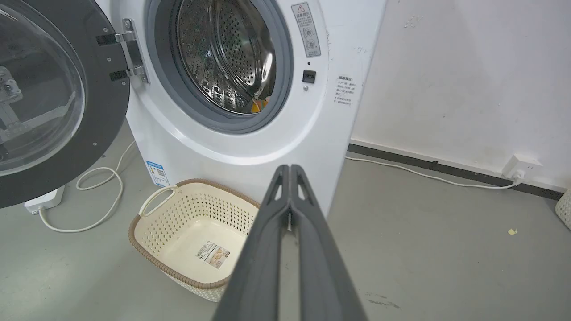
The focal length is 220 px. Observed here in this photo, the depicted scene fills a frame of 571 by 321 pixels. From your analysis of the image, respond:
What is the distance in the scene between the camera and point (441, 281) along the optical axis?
58.5 cm

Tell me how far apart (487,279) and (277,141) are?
2.346 ft

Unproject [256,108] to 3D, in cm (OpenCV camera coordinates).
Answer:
(-8.8, -16.3, 70.5)

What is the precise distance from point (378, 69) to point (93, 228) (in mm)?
1110

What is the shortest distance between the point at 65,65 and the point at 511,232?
4.191ft

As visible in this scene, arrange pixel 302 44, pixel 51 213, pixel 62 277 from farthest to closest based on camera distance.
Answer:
1. pixel 51 213
2. pixel 62 277
3. pixel 302 44

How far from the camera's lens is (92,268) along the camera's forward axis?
566mm

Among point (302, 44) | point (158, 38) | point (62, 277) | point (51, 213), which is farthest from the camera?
point (51, 213)

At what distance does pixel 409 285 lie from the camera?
0.576 meters

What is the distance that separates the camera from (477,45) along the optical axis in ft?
2.211

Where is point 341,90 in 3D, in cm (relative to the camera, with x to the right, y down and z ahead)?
(9.7, -11.7, 37.1)

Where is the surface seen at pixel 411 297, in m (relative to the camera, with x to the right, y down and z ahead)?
(0.333, 0.362, 0.553)

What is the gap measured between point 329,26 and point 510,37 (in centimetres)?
72.7

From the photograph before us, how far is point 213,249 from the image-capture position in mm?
625

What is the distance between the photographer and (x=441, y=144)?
0.876m

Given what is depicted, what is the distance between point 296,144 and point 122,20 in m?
0.469

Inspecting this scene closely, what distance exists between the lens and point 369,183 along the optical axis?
0.886 m

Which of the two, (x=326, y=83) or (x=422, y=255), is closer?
(x=326, y=83)

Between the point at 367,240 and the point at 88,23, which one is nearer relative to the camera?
the point at 88,23

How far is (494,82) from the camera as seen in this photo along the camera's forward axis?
2.332ft

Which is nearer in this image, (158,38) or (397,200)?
(158,38)

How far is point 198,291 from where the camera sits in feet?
1.479

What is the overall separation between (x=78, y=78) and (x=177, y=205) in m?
0.387
